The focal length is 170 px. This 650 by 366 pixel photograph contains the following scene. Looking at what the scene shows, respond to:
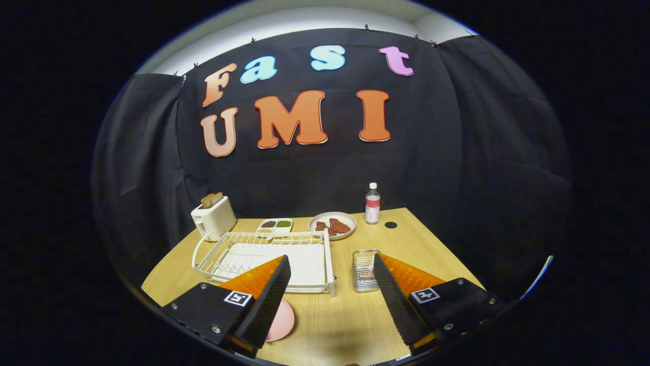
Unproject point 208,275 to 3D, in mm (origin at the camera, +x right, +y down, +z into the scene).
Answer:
(-336, 274, 311)

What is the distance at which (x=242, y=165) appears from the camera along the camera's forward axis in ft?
2.568

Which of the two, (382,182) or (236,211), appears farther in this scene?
(236,211)

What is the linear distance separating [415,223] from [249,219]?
2.525 feet

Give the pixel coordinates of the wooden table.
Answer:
(330, 315)

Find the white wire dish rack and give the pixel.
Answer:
(264, 256)

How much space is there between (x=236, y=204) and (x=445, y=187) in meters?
1.180

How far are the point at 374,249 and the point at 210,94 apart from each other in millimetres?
1224

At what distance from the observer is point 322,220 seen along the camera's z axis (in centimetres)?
71.0

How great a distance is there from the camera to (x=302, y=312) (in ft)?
0.898

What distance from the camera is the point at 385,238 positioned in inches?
21.64

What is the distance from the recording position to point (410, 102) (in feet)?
2.137

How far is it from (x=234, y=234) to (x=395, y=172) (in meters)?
0.776

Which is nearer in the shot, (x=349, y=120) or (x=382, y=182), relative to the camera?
(x=349, y=120)

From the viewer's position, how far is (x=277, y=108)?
2.237 ft

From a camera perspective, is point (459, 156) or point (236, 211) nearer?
point (459, 156)

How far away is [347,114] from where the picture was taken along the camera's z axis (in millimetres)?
689

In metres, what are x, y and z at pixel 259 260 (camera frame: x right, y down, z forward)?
(-0.226, 0.262, 0.459)

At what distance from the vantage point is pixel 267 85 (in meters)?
0.639
